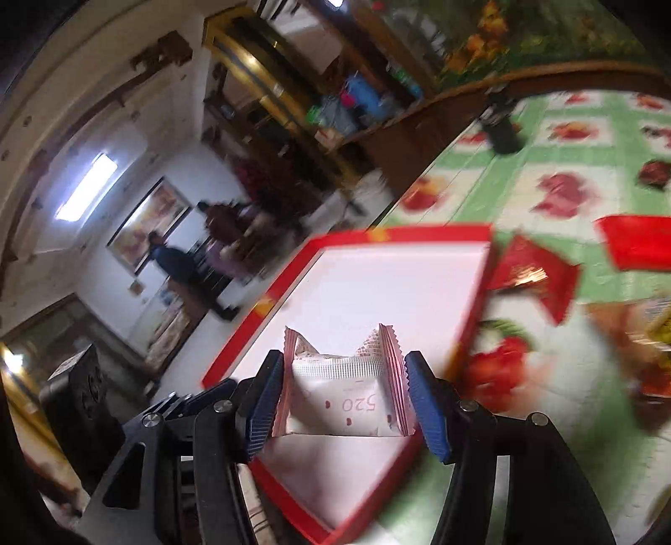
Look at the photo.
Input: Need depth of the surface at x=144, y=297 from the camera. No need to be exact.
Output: 378 cm
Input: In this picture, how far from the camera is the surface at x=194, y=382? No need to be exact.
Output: 243 cm
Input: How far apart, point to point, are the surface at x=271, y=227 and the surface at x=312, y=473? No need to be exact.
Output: 333 cm
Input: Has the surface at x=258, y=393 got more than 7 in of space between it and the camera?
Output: no
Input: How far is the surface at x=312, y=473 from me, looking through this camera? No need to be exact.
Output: 15 cm
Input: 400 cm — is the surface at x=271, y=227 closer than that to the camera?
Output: yes
